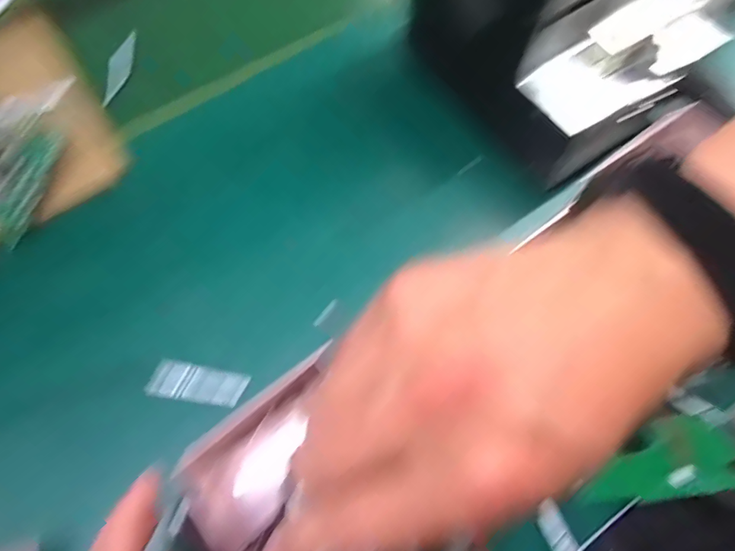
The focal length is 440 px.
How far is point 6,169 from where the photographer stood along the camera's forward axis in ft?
1.103

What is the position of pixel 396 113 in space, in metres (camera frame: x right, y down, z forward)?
(0.027, -0.148, 0.406)

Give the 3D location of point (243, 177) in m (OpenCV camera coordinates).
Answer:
(-0.114, -0.090, 0.410)

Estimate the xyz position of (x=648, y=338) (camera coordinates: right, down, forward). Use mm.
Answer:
(79, 18, 126)

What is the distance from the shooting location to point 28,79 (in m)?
0.395

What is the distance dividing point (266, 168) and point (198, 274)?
0.383 ft

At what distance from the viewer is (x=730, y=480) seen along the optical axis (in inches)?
9.09

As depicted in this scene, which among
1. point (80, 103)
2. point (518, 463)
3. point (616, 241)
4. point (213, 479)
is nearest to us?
point (518, 463)

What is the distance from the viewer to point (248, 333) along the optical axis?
381 mm

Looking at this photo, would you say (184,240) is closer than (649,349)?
No

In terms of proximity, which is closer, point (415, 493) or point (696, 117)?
point (415, 493)

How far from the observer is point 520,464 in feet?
0.370

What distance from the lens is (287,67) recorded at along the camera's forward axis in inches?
15.76

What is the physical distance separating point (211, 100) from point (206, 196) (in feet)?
0.284

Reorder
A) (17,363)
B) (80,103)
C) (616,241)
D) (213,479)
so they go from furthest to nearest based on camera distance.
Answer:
1. (80,103)
2. (17,363)
3. (213,479)
4. (616,241)

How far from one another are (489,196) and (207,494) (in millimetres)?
314

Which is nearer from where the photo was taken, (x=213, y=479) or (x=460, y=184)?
(x=213, y=479)

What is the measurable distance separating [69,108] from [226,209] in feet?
0.468

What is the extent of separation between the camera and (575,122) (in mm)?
282

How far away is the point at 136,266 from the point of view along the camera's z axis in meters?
0.354

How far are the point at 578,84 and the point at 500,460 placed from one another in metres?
0.265

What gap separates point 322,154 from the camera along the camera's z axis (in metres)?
0.421

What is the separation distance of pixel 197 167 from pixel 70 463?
24.6 centimetres
